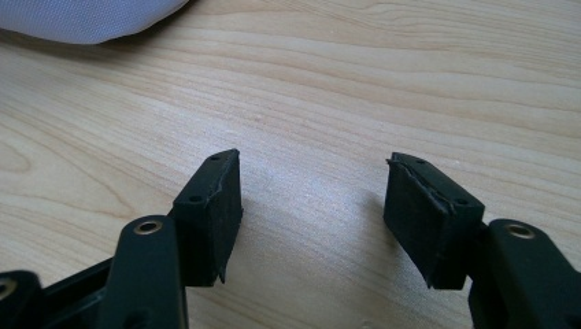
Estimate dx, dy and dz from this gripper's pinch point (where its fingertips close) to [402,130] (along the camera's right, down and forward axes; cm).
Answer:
(3.9, -2.3, 1.3)

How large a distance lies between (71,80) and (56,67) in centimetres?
1.3

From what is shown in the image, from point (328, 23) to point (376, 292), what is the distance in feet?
0.437

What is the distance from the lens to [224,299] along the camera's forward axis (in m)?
0.092

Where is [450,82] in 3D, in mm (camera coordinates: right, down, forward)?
(76, -39, 139)

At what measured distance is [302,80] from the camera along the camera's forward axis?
0.138 m

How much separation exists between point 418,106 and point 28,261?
0.158 m

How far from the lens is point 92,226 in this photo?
0.103 meters

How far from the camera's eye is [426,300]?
9.3 cm

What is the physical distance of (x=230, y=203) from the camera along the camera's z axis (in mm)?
82

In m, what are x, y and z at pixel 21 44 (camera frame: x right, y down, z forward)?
(-0.133, -0.060, 0.147)

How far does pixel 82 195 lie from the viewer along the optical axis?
10.8cm

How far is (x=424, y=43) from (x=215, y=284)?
0.149 metres

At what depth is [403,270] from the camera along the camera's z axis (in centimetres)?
9.7

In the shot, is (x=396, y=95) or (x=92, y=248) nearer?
(x=92, y=248)

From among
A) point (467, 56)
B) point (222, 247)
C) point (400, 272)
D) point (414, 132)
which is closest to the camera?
point (222, 247)

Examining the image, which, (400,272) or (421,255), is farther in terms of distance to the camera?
(400,272)

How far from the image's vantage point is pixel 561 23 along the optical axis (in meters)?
0.163

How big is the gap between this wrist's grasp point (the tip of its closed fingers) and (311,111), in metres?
0.036

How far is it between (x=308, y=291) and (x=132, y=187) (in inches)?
2.92

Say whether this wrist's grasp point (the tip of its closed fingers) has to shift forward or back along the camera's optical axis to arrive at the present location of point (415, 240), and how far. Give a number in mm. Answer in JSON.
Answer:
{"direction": "back", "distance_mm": 33}

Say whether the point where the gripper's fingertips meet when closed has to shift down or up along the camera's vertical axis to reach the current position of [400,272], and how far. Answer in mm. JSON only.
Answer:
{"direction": "down", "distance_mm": 27}

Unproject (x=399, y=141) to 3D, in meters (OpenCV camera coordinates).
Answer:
(0.045, -0.010, 0.122)

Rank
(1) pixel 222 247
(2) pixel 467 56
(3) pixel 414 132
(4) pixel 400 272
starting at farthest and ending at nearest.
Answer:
(2) pixel 467 56
(3) pixel 414 132
(4) pixel 400 272
(1) pixel 222 247

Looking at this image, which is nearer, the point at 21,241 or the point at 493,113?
the point at 21,241

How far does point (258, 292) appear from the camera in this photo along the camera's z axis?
0.093 meters

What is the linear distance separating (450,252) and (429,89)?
0.299ft
